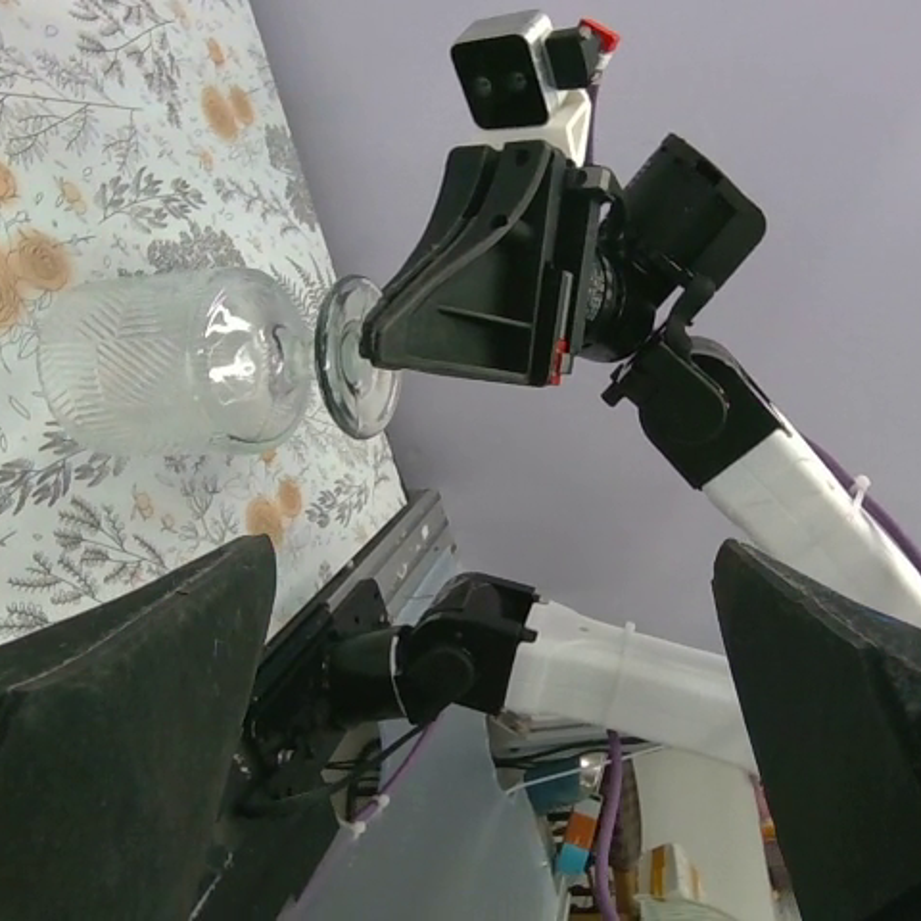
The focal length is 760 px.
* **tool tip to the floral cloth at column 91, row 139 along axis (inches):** 12.6
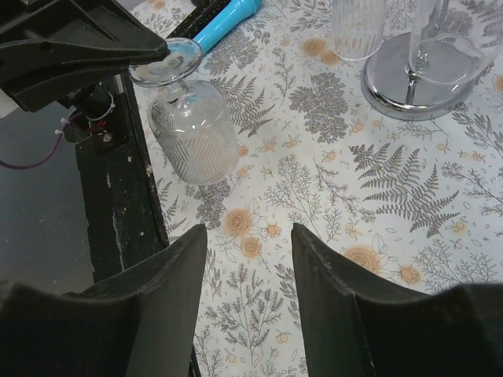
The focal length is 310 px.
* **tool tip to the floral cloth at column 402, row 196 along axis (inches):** 6.5
